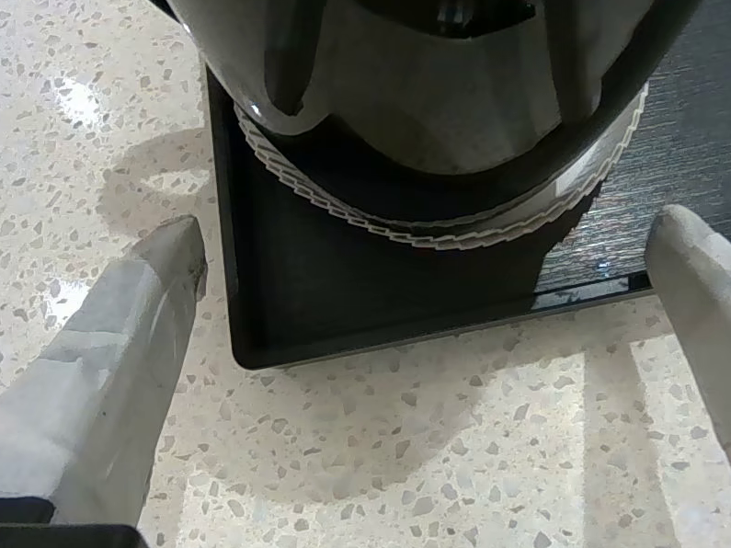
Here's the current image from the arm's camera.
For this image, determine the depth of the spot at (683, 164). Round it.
16 cm
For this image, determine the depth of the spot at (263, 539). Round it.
14 cm
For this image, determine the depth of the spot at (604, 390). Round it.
14 cm
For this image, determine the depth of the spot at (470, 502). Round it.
14 cm
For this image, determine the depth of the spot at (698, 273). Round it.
11 cm
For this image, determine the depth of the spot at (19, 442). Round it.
8 cm
